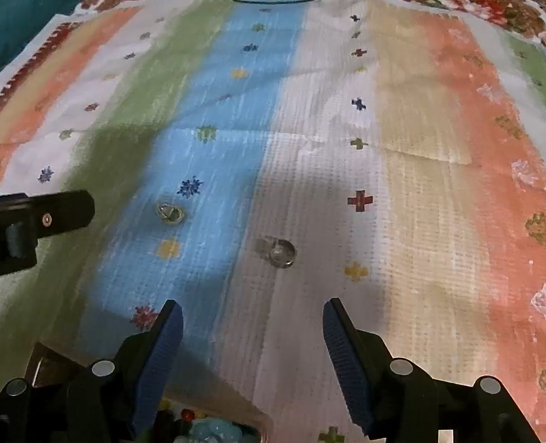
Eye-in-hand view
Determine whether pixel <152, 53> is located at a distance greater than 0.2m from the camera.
Yes
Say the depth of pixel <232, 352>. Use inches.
7.5in from the camera.
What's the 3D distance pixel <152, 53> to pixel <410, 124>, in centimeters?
It comes to 35.7cm.
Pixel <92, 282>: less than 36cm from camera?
Yes
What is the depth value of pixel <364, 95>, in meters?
0.297m from the camera.
